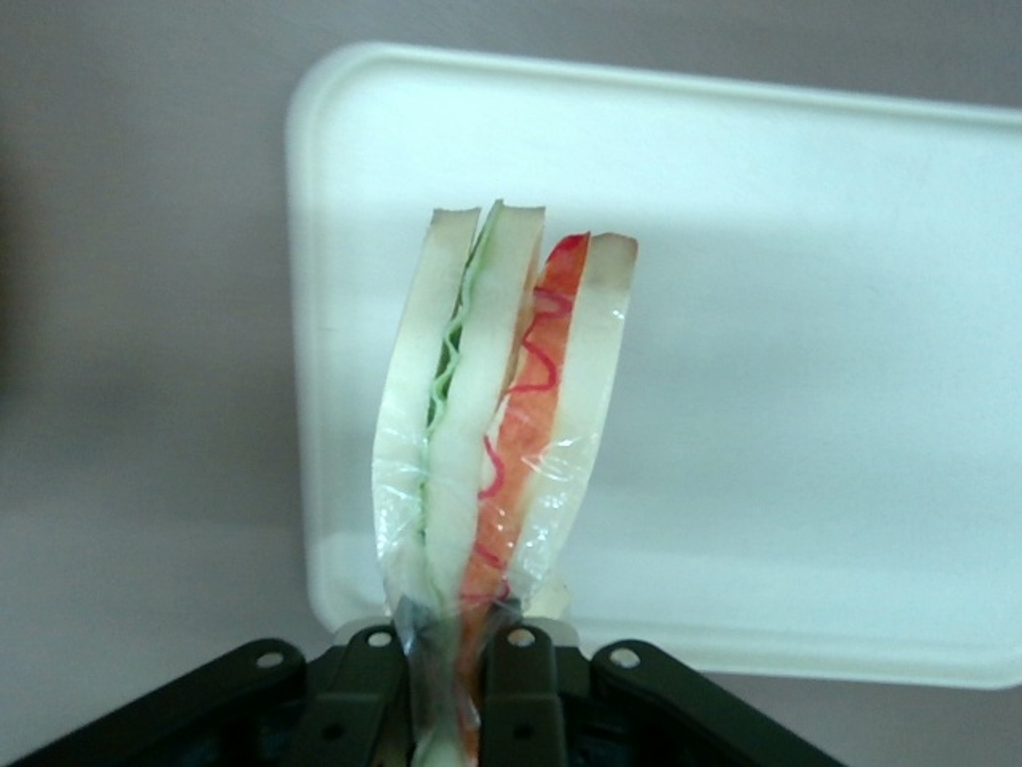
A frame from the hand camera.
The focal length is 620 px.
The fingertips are one hundred sixteen millimetres off the table.
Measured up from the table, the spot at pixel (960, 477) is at zero millimetres.
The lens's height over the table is two hundred forty-six millimetres.
